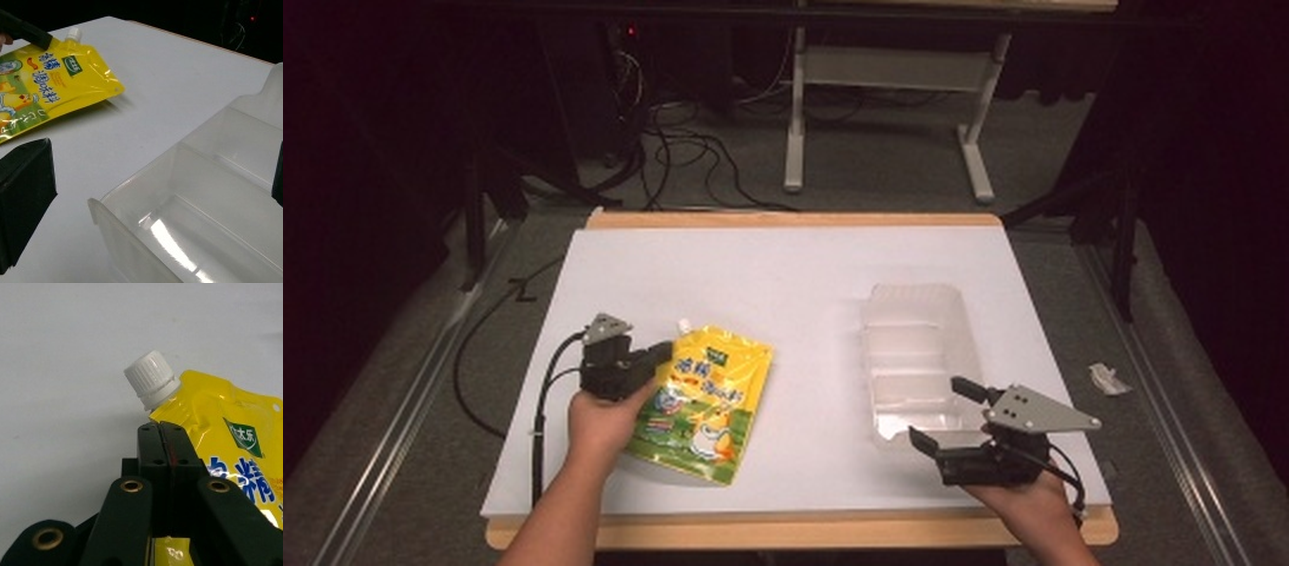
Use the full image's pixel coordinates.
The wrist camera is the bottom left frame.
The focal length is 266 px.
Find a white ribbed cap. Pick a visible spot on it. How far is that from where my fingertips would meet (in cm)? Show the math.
Where the fingertips would meet: pixel (155, 447), depth ≈ 11.4 cm
White ribbed cap: pixel (153, 377), depth ≈ 10.8 cm
Ahead = object depth - fingertip depth = 10.8 - 11.4 = -0.6 cm
Right of the fingertips ≈ -0.1 cm
Down from the fingertips ≈ -2.9 cm
Straight-line distance = √(ahead² + right² + down²) = √((-0.6)² + (-0.1)² + (-2.9)²) = 3.0 cm
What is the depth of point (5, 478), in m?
0.15
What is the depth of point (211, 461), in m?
0.11
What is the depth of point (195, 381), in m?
0.14
